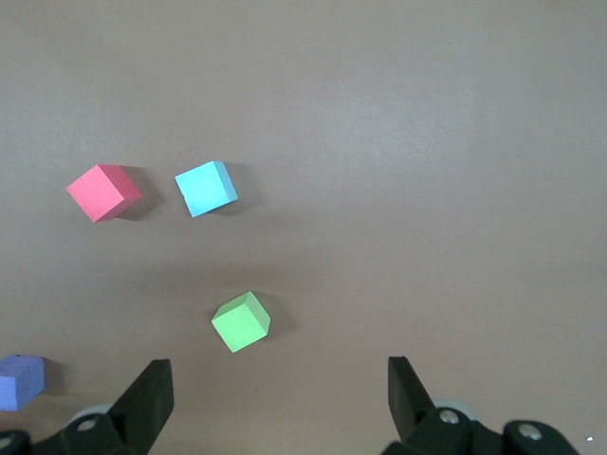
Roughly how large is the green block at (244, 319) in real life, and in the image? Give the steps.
Actual size ≈ 7.4 cm
Opposite edges: (220, 334), (263, 308)
Size in the image = √((263 - 220)² + (334 - 308)²) = 50 px
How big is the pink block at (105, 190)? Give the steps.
Actual size ≈ 7.5 cm
Opposite edges: (82, 208), (125, 175)
Size in the image = √((125 - 82)² + (208 - 175)²) = 54 px
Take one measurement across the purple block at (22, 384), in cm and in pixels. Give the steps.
Actual size ≈ 8.0 cm
Opposite edges: (22, 355), (22, 407)
Size in the image = 407 - 355 = 52 px
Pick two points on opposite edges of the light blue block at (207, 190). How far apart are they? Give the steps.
Actual size ≈ 6.0 cm
Opposite edges: (197, 166), (215, 208)
Size in the image = √((215 - 197)² + (208 - 166)²) = 46 px
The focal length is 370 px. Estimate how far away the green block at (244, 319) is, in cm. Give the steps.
Depth = focal length × actual size / size in the image = 370 × 7.4 / 50 = 54.8 cm
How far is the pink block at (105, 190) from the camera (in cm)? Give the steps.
Depth = focal length × actual size / size in the image = 370 × 7.5 / 54 = 51.4 cm
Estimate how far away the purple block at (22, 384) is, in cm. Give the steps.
Depth = focal length × actual size / size in the image = 370 × 8.0 / 52 = 56.9 cm
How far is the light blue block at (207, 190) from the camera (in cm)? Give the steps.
Depth = focal length × actual size / size in the image = 370 × 6.0 / 46 = 48.3 cm
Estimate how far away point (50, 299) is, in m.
0.597
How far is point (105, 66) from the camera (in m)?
0.538
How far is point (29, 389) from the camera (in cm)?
58.4
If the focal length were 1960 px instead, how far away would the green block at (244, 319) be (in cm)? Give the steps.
Depth = focal length × actual size / size in the image = 1960 × 7.4 / 50 = 290.1 cm
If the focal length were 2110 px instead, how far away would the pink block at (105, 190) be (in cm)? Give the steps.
Depth = focal length × actual size / size in the image = 2110 × 7.5 / 54 = 293.1 cm
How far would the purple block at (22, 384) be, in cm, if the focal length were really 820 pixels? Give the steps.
Depth = focal length × actual size / size in the image = 820 × 8.0 / 52 = 126.2 cm
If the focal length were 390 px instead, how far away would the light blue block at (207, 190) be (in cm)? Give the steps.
Depth = focal length × actual size / size in the image = 390 × 6.0 / 46 = 50.9 cm
